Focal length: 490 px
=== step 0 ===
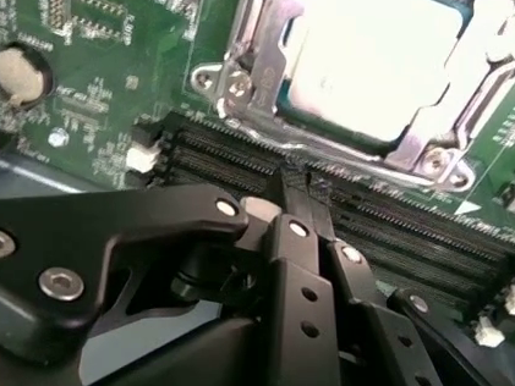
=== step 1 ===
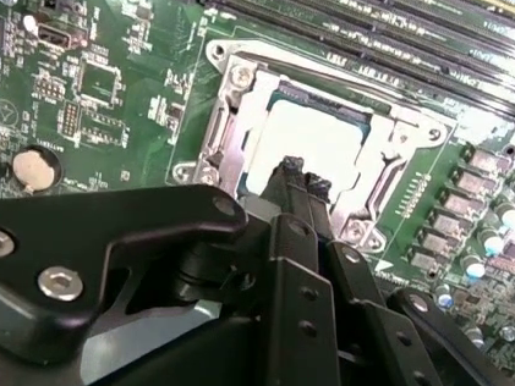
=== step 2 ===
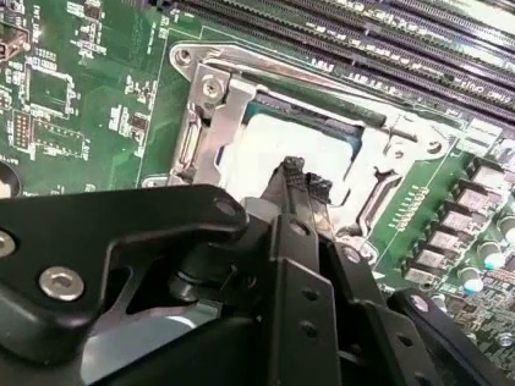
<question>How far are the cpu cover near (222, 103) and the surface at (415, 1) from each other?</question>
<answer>6.9 centimeters</answer>
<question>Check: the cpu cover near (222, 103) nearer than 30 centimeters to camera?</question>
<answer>yep</answer>
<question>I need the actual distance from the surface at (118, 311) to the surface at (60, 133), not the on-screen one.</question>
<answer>11.8 centimeters</answer>
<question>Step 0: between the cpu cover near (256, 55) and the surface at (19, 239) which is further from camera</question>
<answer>the cpu cover near (256, 55)</answer>
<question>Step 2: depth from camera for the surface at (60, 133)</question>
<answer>19.0 centimeters</answer>
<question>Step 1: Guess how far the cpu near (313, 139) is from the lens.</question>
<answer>20.0 centimeters</answer>
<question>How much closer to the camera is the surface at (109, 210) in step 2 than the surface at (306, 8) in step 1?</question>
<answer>9.4 centimeters</answer>
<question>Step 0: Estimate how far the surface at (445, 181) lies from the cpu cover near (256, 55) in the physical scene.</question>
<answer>7.7 centimeters</answer>
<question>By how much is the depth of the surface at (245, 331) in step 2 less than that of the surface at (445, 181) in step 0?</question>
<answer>8.4 centimeters</answer>
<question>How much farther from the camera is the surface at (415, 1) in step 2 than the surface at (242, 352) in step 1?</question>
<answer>7.1 centimeters</answer>
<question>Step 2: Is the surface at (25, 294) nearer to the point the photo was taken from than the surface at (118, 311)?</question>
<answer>yep</answer>
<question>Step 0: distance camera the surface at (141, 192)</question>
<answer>10.2 centimeters</answer>
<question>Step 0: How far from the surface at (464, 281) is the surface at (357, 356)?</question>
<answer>11.4 centimeters</answer>
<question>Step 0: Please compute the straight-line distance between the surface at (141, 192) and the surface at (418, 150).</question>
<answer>9.6 centimeters</answer>
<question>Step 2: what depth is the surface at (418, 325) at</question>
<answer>11.0 centimeters</answer>
